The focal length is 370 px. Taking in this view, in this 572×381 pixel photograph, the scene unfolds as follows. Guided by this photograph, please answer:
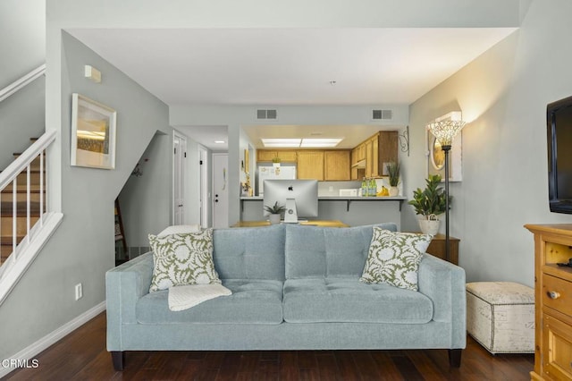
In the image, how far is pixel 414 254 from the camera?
2.63 m

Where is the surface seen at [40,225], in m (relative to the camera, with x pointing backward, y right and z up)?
(-2.77, -1.85, -0.27)

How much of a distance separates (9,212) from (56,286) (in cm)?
79

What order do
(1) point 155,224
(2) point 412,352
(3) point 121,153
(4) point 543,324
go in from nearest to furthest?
(4) point 543,324
(2) point 412,352
(3) point 121,153
(1) point 155,224

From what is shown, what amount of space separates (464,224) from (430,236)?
1382 millimetres

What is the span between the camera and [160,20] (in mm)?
2955

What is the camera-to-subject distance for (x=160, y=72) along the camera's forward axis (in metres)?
4.02

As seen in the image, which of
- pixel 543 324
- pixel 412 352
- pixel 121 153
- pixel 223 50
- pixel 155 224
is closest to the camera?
pixel 543 324

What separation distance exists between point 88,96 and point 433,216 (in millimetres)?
3671

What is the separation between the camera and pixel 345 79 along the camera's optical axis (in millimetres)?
4223

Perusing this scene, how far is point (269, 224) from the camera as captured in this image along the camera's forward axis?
437cm

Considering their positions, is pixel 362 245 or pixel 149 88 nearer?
pixel 362 245

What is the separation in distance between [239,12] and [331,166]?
5577 mm

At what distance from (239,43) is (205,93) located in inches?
70.5

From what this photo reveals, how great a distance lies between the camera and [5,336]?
7.71 feet

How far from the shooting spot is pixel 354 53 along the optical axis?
3447 mm

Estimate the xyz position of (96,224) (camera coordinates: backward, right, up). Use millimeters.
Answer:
(-3500, -1811, -320)

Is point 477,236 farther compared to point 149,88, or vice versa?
point 149,88

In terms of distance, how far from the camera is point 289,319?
7.66 feet

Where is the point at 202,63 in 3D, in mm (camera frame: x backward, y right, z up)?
(-3715, -846, 1280)

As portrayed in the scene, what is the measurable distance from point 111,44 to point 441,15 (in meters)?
2.83

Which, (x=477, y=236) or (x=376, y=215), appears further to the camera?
(x=376, y=215)

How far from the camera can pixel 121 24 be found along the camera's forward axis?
2953 millimetres
